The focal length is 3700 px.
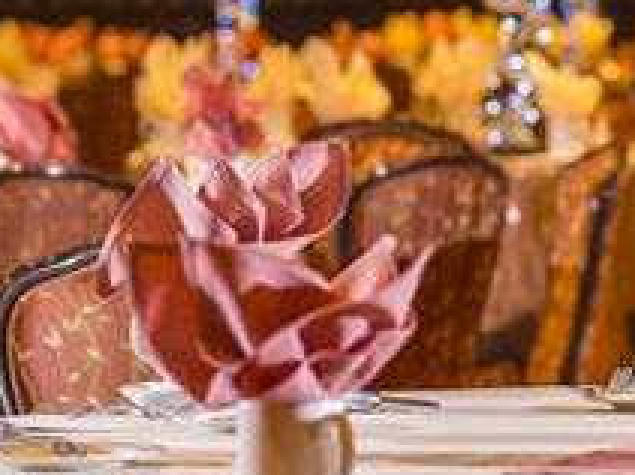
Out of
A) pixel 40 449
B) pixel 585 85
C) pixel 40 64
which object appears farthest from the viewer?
pixel 40 64

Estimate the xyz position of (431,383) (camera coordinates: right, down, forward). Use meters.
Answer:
(0.19, 0.25, 6.31)

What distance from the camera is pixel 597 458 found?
3392 millimetres

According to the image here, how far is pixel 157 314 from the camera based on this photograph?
112 inches

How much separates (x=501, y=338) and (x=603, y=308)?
0.37m

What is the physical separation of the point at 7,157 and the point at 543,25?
294cm

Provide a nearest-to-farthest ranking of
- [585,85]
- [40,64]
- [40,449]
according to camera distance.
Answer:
[40,449]
[585,85]
[40,64]

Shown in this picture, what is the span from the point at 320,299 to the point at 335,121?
5414mm

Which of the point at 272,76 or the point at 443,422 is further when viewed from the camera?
the point at 272,76

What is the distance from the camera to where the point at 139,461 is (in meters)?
3.40

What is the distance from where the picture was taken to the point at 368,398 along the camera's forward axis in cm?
386

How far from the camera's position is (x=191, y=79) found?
25.6 feet

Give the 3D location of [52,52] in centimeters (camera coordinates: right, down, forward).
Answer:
(-93, -65, 1301)

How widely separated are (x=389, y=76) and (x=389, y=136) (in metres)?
3.97

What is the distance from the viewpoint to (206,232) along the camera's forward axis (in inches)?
142

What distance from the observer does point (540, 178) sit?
812 cm

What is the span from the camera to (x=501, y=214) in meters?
6.58

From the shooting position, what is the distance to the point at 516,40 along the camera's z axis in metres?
9.50

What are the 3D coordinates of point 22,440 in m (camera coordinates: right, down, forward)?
(-0.28, 0.19, 3.54)

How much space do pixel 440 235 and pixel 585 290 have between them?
0.68 metres

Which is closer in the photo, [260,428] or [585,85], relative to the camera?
[260,428]

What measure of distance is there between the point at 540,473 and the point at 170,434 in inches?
19.3

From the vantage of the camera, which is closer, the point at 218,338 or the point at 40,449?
the point at 218,338
